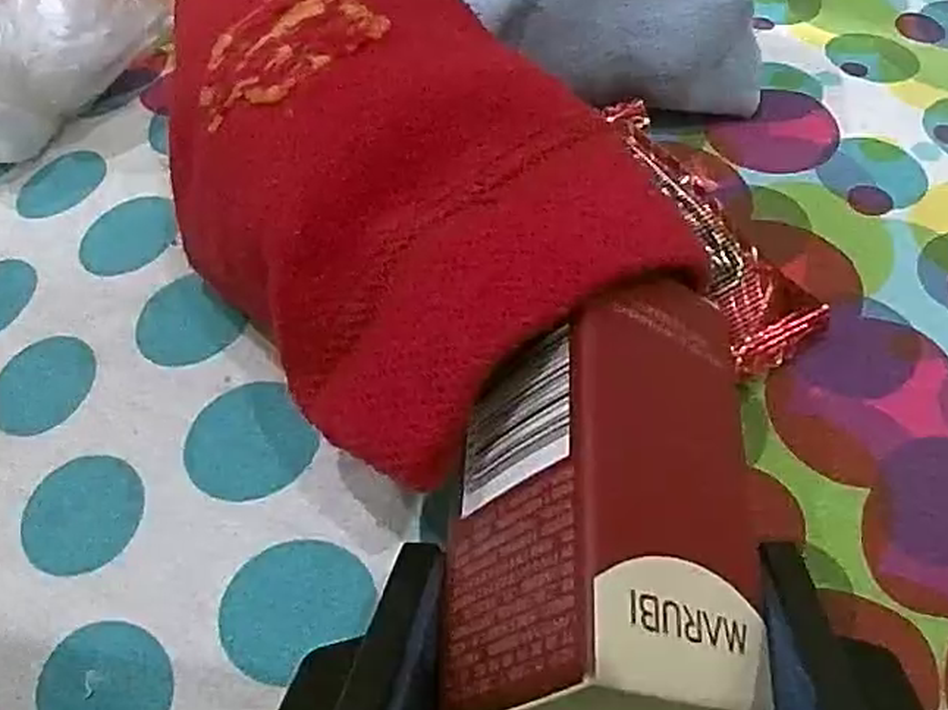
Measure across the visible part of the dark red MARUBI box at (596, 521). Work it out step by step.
Physical span ≈ 3.8 cm
Edges: (442, 529), (754, 514)
Apparent span = √((754 - 442)² + (529 - 514)²) = 312 px
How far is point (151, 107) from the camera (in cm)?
20.7
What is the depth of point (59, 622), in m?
0.12
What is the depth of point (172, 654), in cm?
12.1
